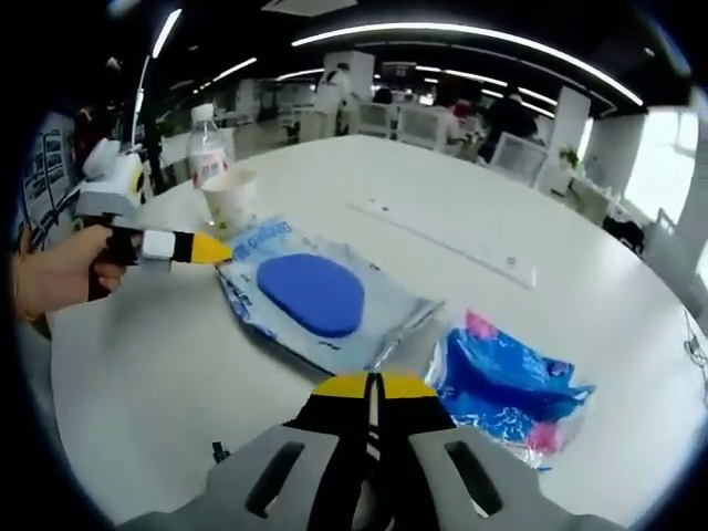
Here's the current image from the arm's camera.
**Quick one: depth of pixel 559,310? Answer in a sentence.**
The range from the camera to pixel 559,310 is 8.4 inches.

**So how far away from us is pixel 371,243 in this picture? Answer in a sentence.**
Measured from the camera, pixel 371,243 is 10.9 inches away.

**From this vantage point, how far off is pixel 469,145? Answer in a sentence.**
The distance between the lens and pixel 469,145 is 73.7 inches.

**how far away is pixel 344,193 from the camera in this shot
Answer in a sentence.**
The camera sees pixel 344,193 at a depth of 15.1 inches.

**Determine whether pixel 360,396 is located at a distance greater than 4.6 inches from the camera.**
Nope

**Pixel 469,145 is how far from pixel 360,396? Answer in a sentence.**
The segment joining pixel 360,396 and pixel 469,145 has a length of 93.5 inches.

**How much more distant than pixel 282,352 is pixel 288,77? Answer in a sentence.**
The offset in depth of pixel 288,77 relative to pixel 282,352 is 128.0 inches.

